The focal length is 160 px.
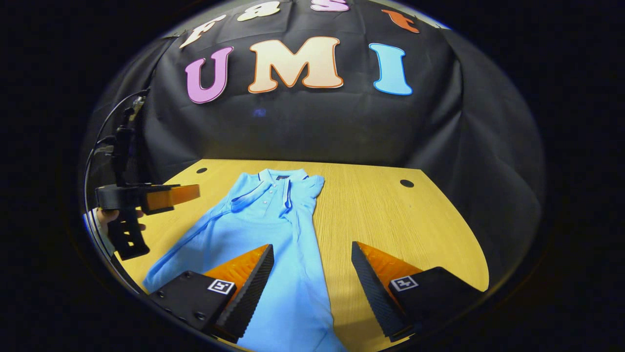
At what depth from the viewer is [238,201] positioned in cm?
35.6

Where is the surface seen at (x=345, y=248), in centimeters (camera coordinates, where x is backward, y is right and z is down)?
(-27.5, 6.4, 15.2)

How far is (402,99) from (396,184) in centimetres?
38.0

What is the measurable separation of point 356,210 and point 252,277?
329 mm

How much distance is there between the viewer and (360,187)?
1.537 feet

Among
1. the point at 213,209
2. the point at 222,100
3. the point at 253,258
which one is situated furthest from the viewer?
the point at 222,100

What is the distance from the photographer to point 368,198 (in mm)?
420

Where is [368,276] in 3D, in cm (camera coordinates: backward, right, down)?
(-8.7, 4.0, 8.0)

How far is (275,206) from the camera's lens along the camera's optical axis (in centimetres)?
38.1

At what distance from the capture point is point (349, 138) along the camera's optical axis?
0.569 metres

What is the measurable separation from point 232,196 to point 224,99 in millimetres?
436

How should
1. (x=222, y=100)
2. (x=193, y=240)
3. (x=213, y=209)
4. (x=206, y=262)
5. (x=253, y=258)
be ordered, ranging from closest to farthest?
1. (x=253, y=258)
2. (x=206, y=262)
3. (x=193, y=240)
4. (x=213, y=209)
5. (x=222, y=100)

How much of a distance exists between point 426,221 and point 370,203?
171 mm

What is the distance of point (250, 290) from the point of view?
0.225 feet

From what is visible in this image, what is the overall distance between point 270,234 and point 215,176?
40.3cm

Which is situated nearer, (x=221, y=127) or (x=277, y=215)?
(x=277, y=215)

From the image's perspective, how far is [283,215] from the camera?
34.6 cm

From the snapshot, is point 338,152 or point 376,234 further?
point 338,152

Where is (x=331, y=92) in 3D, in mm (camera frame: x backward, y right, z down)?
(-472, 67, -351)

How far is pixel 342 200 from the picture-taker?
41.3 cm

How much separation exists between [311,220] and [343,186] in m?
0.187

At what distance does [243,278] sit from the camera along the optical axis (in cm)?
7.6

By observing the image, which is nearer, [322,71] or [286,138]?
[322,71]
